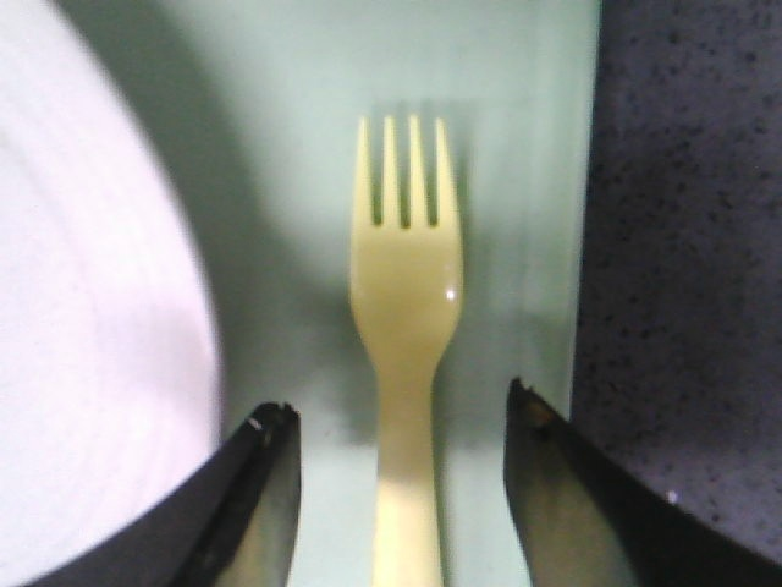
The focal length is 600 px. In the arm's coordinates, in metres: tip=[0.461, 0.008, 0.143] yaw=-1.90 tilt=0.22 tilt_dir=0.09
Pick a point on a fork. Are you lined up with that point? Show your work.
Fork: at (405, 367)
Where the gripper would land: (411, 398)
Offset right in the picture ≈ -0.001 m
Offset up in the picture ≈ 0.007 m
Picture right, in the arm's axes = (cos(yaw), sin(yaw)) = (cos(-1.90), sin(-1.90)) = (-0.323, -0.946)
Picture up, in the arm's axes = (-sin(yaw), cos(yaw)) = (0.946, -0.323)
Move = offset right × picture right + offset up × picture up = -0.001 × (-0.323, -0.946) + 0.007 × (0.946, -0.323) = (0.007, -0.001) m
Goal = tip + move = (0.461, 0.008) + (0.007, -0.001) = (0.468, 0.007) m
Length of the move = √(0.007² + (-0.001)²) = 0.007 m
Lined up (within 0.02 m)? 0.007 < 0.02, so yes
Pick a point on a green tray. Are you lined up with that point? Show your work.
Green tray: at (513, 184)
Where the gripper would land: (411, 398)
Offset right in the picture ≈ 0.024 m
Offset up in the picture ≈ 0.048 m
Picture right, in the arm's axes = (cos(yaw), sin(yaw)) = (cos(-1.90), sin(-1.90)) = (-0.323, -0.946)
Picture up, in the arm's axes = (-sin(yaw), cos(yaw)) = (0.946, -0.323)
Move = offset right × picture right + offset up × picture up = 0.024 × (-0.323, -0.946) + 0.048 × (0.946, -0.323) = (0.038, -0.038) m
Goal = tip + move = (0.461, 0.008) + (0.038, -0.038) = (0.499, -0.030) m
Length of the move = √(0.038² + (-0.038)²) = 0.054 m
Lined up (within 0.02 m)? 0.054 ≥ 0.02, so no
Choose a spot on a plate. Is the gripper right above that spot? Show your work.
Plate: at (86, 318)
Where the gripper would land: (411, 398)
Offset right in the picture ≈ -0.078 m
Offset up in the picture ≈ 0.020 m
Picture right, in the arm's axes = (cos(yaw), sin(yaw)) = (cos(-1.90), sin(-1.90)) = (-0.323, -0.946)
Picture up, in the arm's axes = (-sin(yaw), cos(yaw)) = (0.946, -0.323)
Move = offset right × picture right + offset up × picture up = -0.078 × (-0.323, -0.946) + 0.020 × (0.946, -0.323) = (0.044, 0.067) m
Goal = tip + move = (0.461, 0.008) + (0.044, 0.067) = (0.505, 0.075) m
Length of the move = √(0.044² + 0.067²) = 0.080 m
Lined up (within 0.02 m)? 0.080 ≥ 0.02, so no
